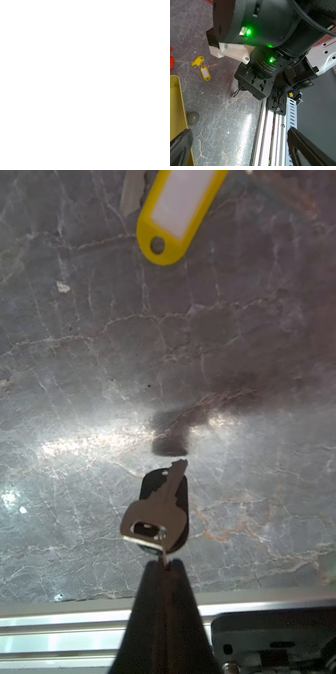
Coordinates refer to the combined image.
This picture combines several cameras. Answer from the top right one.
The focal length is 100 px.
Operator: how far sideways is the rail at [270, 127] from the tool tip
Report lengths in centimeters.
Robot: Right by 9.8 centimeters
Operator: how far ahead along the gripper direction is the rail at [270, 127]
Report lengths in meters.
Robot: About 0.149 meters
